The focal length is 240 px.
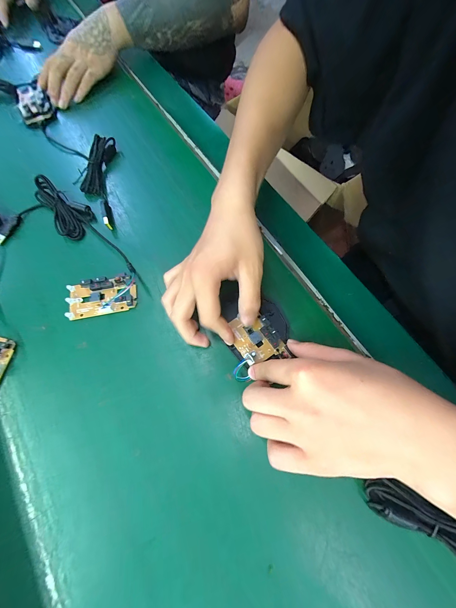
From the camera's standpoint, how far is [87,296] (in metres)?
0.296

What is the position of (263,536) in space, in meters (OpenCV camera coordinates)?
(0.031, 0.209, 0.218)

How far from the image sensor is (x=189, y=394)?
0.949 ft

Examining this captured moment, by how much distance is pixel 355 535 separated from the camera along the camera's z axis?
21.2 cm

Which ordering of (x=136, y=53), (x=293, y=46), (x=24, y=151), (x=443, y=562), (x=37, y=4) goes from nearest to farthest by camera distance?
(x=443, y=562) < (x=293, y=46) < (x=24, y=151) < (x=136, y=53) < (x=37, y=4)

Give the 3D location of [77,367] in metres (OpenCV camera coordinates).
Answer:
(-0.169, 0.072, 0.272)

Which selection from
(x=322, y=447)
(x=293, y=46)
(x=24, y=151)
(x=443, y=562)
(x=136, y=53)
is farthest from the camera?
(x=136, y=53)

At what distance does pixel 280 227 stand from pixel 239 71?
1.911m

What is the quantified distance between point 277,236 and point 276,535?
1.017 ft

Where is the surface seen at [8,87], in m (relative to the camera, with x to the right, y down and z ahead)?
(-0.400, -0.395, 0.441)

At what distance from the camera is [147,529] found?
0.730 feet

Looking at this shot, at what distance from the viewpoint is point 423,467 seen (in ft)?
0.477

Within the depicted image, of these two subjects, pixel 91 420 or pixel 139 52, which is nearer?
pixel 91 420

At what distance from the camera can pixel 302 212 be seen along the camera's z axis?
0.448 metres

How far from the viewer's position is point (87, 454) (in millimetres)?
248

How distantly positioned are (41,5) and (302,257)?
2.651ft

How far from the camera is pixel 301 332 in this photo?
0.276 metres

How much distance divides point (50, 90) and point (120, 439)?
22.06 inches

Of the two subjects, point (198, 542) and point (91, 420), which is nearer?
point (198, 542)

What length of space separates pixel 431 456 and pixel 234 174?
0.267m

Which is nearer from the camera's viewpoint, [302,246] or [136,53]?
[302,246]

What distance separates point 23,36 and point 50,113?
31.8 cm

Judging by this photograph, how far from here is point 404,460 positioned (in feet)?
0.491
